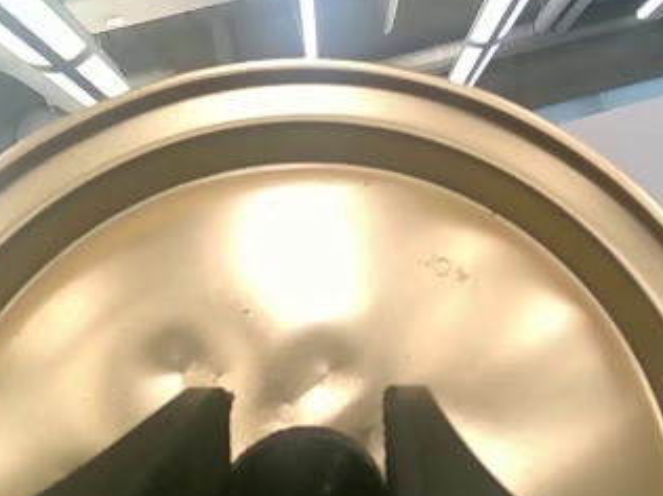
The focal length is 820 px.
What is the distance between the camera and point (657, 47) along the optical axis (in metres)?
4.911

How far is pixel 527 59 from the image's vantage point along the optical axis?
494.6 centimetres

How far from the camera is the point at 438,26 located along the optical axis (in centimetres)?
466.8

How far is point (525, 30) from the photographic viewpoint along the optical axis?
16.241 feet

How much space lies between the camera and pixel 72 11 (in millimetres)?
3705

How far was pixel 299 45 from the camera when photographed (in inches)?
176.22
